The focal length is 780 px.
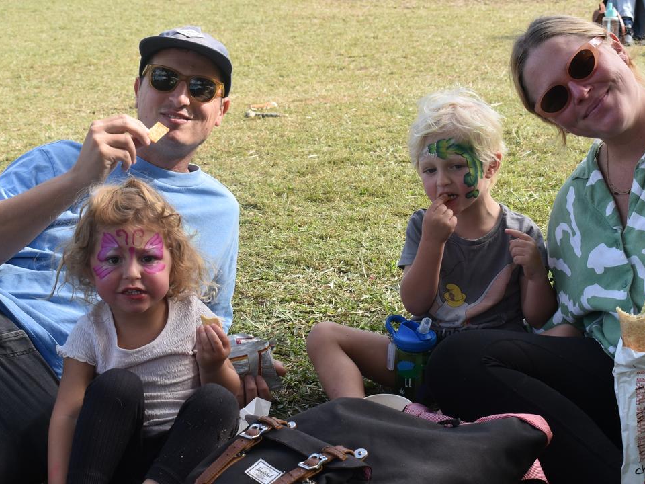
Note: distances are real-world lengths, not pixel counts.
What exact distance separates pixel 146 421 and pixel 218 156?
17.7ft

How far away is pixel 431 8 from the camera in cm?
1892

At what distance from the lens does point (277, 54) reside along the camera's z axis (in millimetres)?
14407

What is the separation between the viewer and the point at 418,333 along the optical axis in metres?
3.51

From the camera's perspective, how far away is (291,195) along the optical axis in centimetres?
674

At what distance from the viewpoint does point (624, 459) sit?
2514 mm

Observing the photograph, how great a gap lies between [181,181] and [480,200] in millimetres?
1444

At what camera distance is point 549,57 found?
3.04m

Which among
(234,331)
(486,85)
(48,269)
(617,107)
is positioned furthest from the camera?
(486,85)

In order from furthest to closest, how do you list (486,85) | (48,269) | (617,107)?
(486,85) > (48,269) > (617,107)

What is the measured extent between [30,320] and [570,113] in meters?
2.27

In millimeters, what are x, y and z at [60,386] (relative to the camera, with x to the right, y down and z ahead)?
(-990, 546, 2995)

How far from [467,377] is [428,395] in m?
0.47

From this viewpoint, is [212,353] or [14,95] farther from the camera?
[14,95]

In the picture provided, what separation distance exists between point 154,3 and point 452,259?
63.0ft

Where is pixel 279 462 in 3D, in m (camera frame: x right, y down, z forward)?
(-0.14, 0.70, 2.49)

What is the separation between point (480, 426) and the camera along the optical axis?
2.69 meters

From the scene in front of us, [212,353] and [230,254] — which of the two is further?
[230,254]

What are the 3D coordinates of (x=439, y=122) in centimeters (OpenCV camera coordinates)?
(53, -55, 355)

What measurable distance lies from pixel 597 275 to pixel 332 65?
34.9ft

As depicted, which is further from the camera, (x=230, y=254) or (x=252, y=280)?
(x=252, y=280)

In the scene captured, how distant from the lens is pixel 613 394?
2.89 metres

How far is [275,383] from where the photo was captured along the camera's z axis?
3.70 metres
